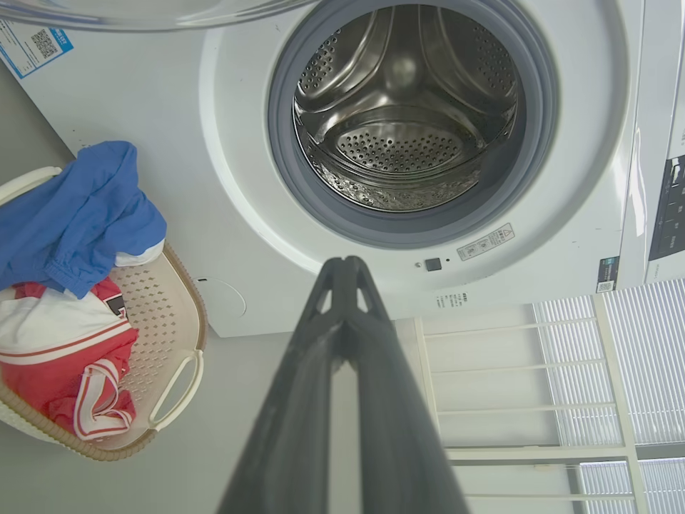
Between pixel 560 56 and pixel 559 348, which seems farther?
pixel 559 348

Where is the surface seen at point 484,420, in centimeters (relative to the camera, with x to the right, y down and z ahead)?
(76.8, 88.7, 189.5)

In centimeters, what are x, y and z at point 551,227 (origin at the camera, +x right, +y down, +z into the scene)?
(28.4, -4.0, 46.8)

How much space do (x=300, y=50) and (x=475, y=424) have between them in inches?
80.86

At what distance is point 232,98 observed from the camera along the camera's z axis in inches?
17.08

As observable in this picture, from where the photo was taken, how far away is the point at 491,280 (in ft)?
1.740

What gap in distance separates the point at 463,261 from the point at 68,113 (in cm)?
59.5

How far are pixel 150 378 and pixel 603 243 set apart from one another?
651mm

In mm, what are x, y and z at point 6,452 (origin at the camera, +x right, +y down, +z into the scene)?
(-397, 232, 405)

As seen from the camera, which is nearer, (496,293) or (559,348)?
(496,293)

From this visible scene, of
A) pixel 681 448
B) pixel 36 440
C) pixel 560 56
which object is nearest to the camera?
pixel 560 56

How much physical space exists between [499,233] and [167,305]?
1.639 feet

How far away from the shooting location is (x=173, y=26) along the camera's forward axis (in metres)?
0.376

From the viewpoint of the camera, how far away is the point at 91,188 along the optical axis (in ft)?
1.287

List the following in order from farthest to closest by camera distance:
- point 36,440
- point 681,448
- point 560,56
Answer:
point 681,448 → point 36,440 → point 560,56

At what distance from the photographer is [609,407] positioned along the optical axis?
64.65 inches

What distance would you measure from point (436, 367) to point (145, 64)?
201.9 cm

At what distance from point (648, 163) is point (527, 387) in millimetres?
1751

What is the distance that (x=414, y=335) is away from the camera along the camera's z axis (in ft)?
6.844

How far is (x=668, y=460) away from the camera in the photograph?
60.10 inches

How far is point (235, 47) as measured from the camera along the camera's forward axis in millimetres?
396

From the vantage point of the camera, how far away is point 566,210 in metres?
0.449
